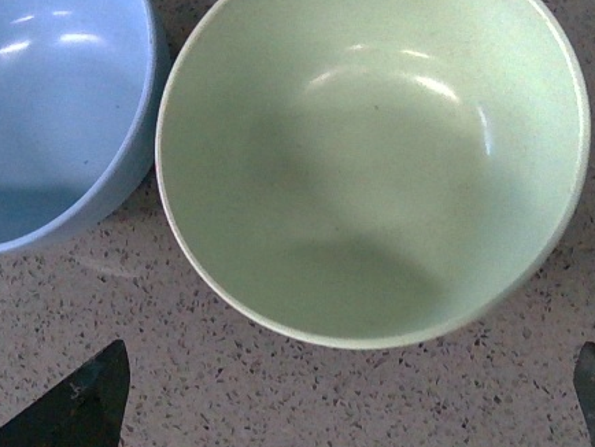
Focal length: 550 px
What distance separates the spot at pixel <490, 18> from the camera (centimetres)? About 17.9 centimetres from the camera.
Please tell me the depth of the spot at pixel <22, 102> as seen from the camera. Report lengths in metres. The depth is 0.252 metres.
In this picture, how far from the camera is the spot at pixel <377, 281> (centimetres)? Close to 21.5 centimetres.
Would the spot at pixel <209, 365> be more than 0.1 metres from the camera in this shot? Yes.
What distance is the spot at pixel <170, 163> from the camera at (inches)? The spot at pixel <170, 163> sits about 7.2 inches away.
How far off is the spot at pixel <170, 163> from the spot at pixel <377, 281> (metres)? Straight line: 0.091 metres.
